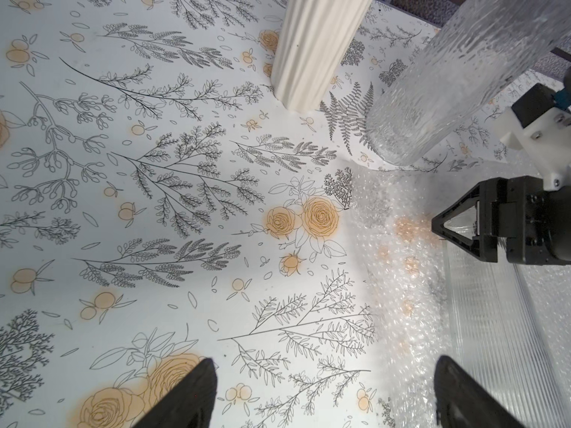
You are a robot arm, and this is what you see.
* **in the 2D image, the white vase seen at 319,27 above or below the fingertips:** above
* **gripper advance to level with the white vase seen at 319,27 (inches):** 6.6
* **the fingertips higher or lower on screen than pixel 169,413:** higher
